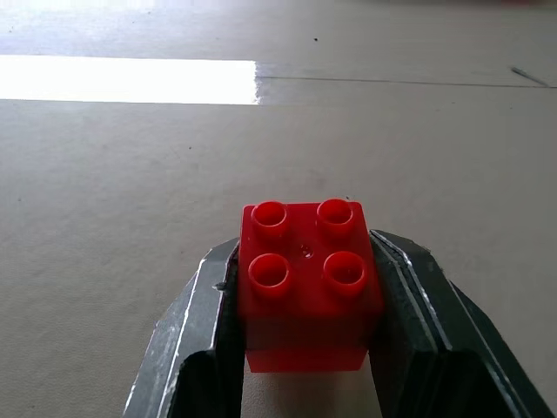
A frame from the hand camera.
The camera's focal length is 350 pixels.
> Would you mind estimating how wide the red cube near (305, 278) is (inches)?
1.1 inches
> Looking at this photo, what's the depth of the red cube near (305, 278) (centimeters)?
7.3 centimeters
